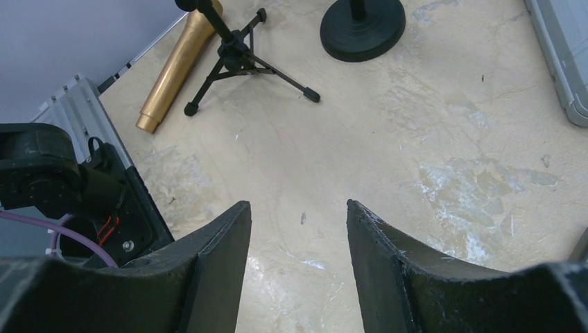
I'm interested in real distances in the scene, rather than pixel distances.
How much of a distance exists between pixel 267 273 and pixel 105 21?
522 millimetres

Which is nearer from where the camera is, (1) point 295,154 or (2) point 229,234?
(2) point 229,234

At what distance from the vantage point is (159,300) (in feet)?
0.197

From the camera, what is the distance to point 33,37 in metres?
0.481

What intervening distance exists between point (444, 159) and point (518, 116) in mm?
82

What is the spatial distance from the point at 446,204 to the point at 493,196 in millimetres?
41

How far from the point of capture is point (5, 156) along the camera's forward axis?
0.286 metres

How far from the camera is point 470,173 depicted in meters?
0.291

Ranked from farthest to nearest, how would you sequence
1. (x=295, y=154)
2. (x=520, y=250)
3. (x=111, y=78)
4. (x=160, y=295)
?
(x=111, y=78), (x=295, y=154), (x=520, y=250), (x=160, y=295)

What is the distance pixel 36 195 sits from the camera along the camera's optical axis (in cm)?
30.1

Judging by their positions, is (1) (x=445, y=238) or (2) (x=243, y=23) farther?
(2) (x=243, y=23)

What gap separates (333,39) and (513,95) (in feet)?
0.698

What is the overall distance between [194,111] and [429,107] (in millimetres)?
313

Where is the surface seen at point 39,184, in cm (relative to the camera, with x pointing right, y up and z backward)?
(-25.8, -1.4, -29.5)

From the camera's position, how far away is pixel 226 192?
37.4 centimetres

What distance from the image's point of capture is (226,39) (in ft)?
1.175

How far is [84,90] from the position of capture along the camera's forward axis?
54.5cm

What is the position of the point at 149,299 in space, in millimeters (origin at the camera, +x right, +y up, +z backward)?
(-29, -24, -57)

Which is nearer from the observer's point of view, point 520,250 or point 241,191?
point 520,250

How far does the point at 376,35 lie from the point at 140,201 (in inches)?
14.71

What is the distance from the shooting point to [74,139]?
50.0 centimetres

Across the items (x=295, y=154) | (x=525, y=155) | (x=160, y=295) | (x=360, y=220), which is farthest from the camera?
(x=295, y=154)

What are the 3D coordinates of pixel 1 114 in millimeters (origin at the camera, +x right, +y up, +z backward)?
(-529, 99, -528)
